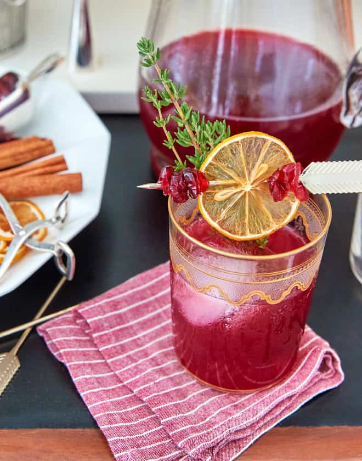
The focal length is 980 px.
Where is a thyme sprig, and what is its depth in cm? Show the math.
Position in the image: (183, 112)
Edge pixels: (138, 42), (205, 157)
Size in pixels = sqrt((205 - 138)**2 + (157 - 42)**2) = 133 px
Real size ~ 6.8 cm
Depth = focal length * real size / size in pixels = 980 * 6.8 / 133 = 50.1 cm
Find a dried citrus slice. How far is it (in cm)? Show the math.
Position in the image: (245, 187)
Edge pixels: (242, 240), (250, 131)
Size in pixels = sqrt((250 - 242)**2 + (240 - 131)**2) = 109 px
Real size ~ 5.6 cm
Depth = focal length * real size / size in pixels = 980 * 5.6 / 109 = 50.3 cm
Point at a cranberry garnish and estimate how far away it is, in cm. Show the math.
Position in the image: (182, 183)
Edge pixels: (158, 181), (208, 185)
Size in pixels = sqrt((208 - 158)**2 + (185 - 181)**2) = 50 px
Real size ~ 2.5 cm
Depth = focal length * real size / size in pixels = 980 * 2.5 / 50 = 49.0 cm
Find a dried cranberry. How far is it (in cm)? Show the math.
Position in the image: (287, 183)
Edge pixels: (268, 179), (308, 192)
Size in pixels = sqrt((308 - 268)**2 + (192 - 179)**2) = 42 px
Real size ~ 2.1 cm
Depth = focal length * real size / size in pixels = 980 * 2.1 / 42 = 49.0 cm
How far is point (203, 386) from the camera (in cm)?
56.5
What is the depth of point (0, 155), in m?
0.70
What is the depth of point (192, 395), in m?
0.56
